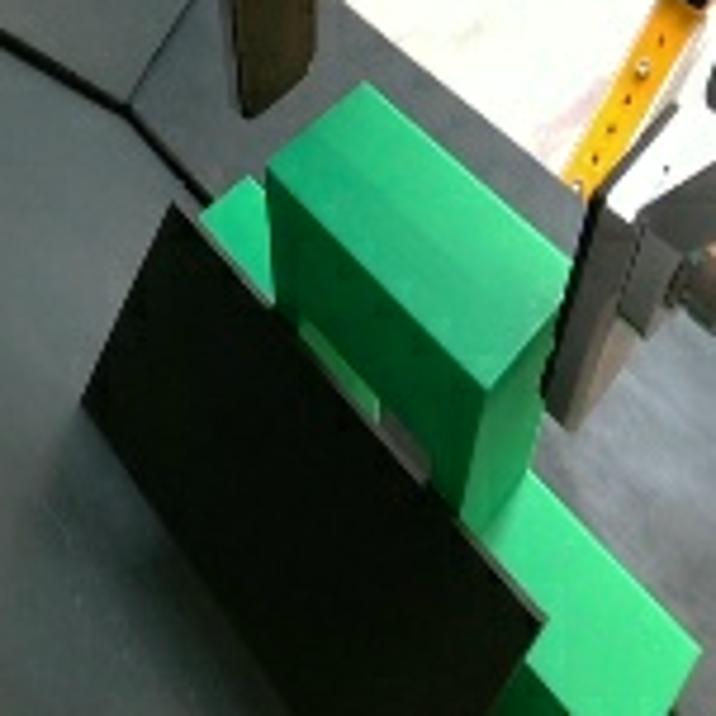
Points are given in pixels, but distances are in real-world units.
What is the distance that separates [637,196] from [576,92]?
55.1 centimetres

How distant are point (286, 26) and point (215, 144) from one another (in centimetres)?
36.8

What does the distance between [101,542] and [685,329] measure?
391 mm

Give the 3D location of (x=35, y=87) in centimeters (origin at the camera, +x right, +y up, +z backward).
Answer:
(-18.2, 11.5, -41.8)

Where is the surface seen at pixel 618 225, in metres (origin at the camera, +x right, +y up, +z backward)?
(0.036, 0.014, -0.102)

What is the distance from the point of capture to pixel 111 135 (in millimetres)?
465

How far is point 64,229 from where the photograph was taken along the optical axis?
11.28 inches

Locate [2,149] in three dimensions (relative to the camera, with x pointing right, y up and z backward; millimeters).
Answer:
(-147, 65, -305)

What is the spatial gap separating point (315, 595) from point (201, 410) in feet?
0.148

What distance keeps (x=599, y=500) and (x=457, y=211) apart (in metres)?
0.275

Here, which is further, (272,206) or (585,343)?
(272,206)

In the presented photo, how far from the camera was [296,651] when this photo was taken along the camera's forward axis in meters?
0.165

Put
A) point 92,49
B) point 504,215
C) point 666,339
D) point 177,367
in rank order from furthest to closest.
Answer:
point 92,49, point 666,339, point 177,367, point 504,215

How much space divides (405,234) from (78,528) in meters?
0.085

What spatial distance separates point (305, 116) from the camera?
528mm

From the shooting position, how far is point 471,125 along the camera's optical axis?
532mm

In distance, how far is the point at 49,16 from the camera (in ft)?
1.498

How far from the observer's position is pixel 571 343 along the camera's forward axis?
0.117 m

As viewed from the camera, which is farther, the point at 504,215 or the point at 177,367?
the point at 177,367

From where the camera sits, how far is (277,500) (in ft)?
0.560

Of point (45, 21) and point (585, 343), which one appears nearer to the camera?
point (585, 343)

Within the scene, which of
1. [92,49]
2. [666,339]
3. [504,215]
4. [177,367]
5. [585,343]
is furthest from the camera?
[92,49]

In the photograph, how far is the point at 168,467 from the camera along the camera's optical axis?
18.5cm
